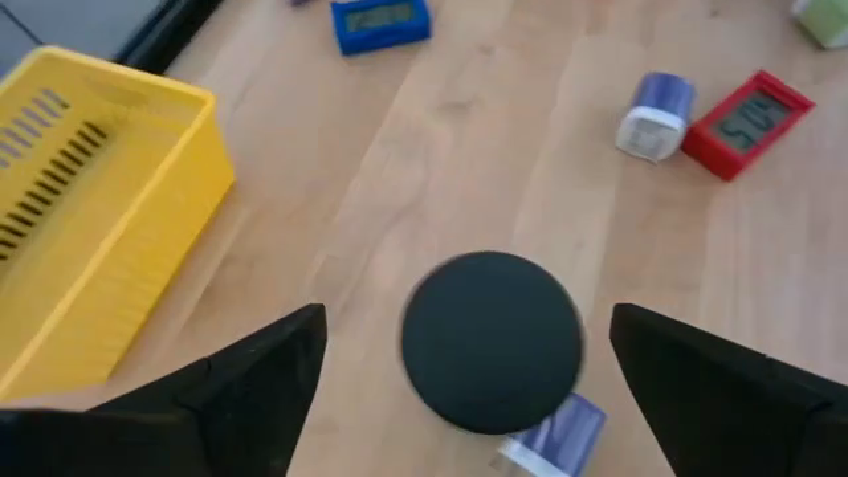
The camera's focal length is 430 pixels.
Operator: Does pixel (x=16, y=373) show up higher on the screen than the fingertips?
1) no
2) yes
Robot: 1
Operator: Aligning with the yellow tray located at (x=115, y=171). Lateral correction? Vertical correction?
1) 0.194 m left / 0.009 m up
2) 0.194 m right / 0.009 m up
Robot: 1
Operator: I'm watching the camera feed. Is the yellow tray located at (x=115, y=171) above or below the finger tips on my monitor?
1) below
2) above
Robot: 2
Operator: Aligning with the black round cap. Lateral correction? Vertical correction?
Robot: 0.005 m right / 0.002 m down
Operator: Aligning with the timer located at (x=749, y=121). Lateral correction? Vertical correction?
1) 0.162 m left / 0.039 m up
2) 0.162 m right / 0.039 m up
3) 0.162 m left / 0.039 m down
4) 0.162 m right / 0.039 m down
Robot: 2
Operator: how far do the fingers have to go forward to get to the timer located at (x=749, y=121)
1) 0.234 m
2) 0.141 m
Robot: 2
